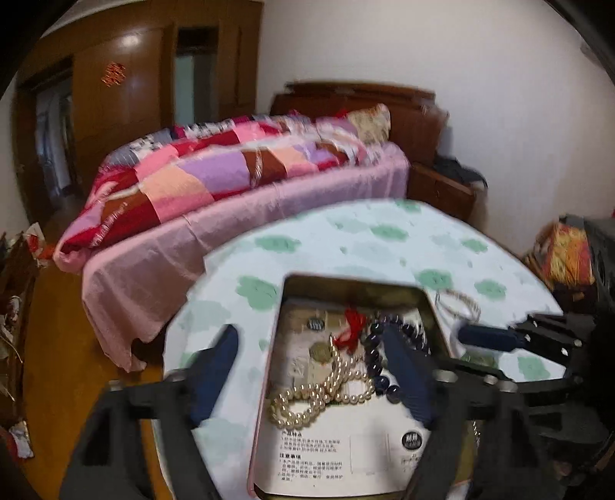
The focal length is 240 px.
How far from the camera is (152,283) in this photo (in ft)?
2.068

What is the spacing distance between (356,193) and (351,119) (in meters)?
0.919

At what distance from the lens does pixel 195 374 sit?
0.238 ft

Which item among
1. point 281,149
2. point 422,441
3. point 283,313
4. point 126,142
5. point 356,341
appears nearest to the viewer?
point 422,441

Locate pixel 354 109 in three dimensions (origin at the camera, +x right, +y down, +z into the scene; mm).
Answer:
(385, -1345, 1702)

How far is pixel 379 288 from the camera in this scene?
0.778 feet

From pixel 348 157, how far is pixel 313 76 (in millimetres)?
1740

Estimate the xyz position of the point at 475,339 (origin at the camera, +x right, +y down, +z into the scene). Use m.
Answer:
(0.126, 0.056, 0.142)

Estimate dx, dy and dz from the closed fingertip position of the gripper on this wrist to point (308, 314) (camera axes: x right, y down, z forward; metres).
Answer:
(-0.002, 0.016, 0.113)

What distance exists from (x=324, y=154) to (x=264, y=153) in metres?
0.376

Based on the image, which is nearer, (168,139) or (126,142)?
(168,139)

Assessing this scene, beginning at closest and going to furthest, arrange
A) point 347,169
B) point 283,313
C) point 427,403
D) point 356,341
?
point 427,403, point 356,341, point 283,313, point 347,169

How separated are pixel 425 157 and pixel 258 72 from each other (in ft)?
9.266

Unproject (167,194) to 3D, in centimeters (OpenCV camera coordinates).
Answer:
(-46.4, -23.2, 64.8)

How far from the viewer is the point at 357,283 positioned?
0.235 m

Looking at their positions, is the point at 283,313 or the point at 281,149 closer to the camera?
the point at 283,313

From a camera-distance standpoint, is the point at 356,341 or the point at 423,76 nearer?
the point at 356,341

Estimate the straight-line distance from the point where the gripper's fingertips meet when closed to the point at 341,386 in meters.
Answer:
0.091

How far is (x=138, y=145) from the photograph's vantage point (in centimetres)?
125.3

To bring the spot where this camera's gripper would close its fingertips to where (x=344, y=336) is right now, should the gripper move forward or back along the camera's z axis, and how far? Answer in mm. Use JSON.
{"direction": "forward", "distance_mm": 85}

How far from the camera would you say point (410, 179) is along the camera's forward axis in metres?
1.528

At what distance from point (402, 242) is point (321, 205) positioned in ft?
2.356

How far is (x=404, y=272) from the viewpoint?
31.5cm

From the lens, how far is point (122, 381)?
0.641 metres

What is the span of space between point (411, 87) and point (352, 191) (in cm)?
130.8

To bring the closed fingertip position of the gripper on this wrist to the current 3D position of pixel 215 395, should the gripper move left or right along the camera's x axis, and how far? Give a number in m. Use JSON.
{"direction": "left", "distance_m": 0.037}

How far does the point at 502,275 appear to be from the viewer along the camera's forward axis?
0.316m
